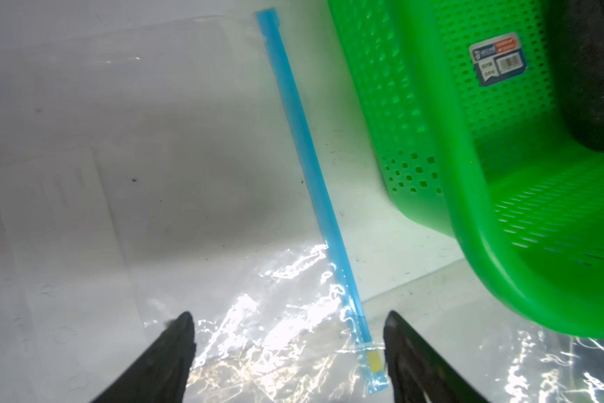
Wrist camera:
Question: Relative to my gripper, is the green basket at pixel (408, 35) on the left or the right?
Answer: right

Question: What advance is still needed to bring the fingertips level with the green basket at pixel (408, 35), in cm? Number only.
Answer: 5.2

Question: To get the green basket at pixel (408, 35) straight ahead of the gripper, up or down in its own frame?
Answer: up

